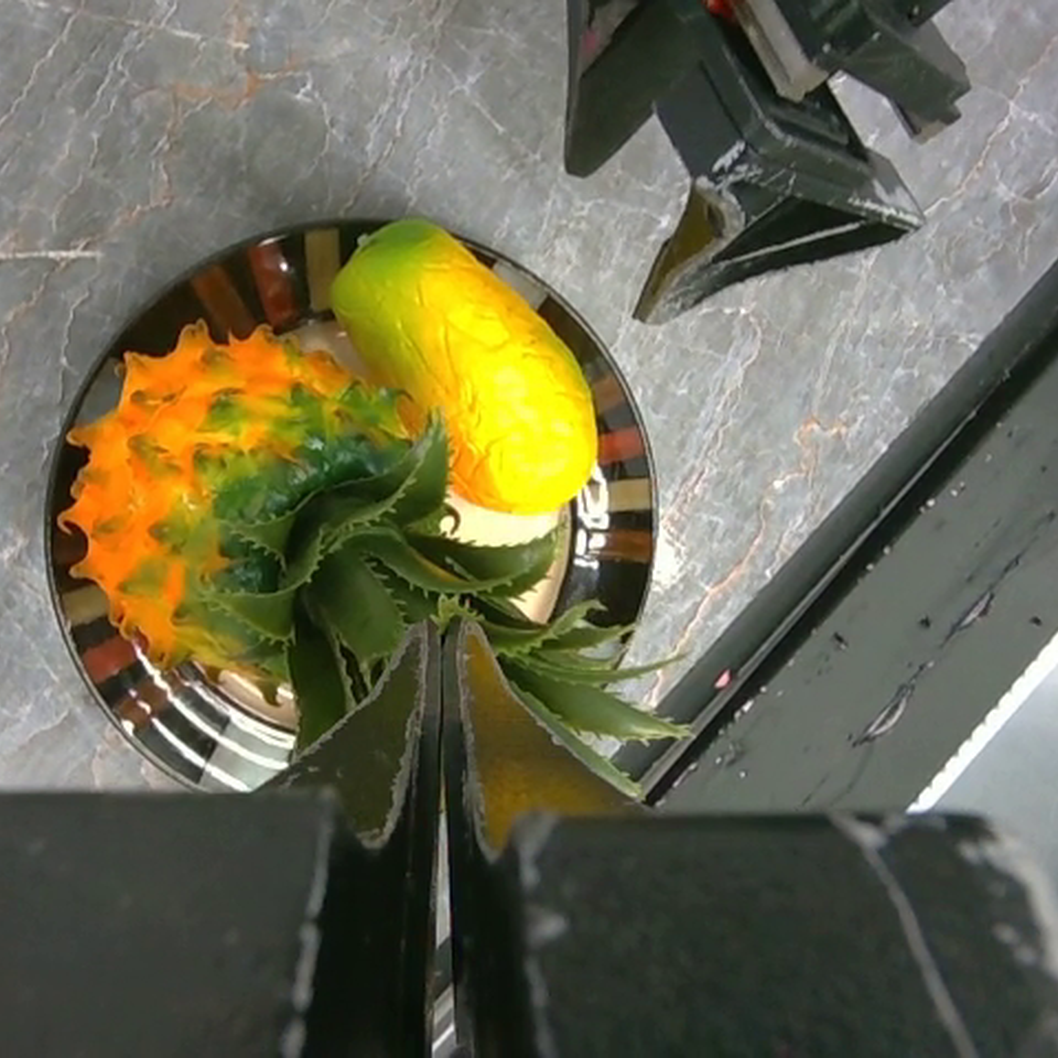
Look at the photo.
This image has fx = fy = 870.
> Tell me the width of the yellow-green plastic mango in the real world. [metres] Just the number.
0.05
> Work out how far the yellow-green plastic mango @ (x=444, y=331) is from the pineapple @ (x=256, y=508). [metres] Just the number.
0.09
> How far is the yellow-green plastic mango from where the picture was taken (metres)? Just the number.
0.27
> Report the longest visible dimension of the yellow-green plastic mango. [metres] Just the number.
0.11
